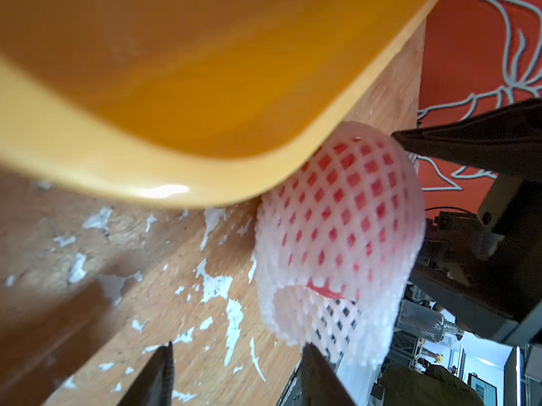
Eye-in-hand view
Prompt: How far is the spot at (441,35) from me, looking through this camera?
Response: 562 mm.

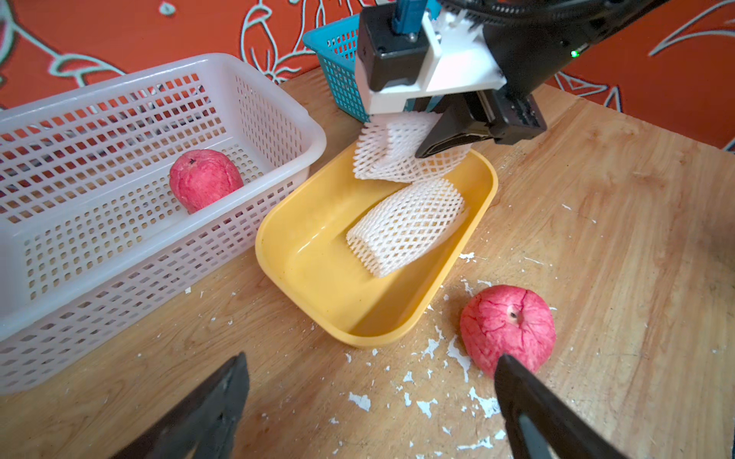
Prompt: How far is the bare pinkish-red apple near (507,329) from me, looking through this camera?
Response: 189 mm.

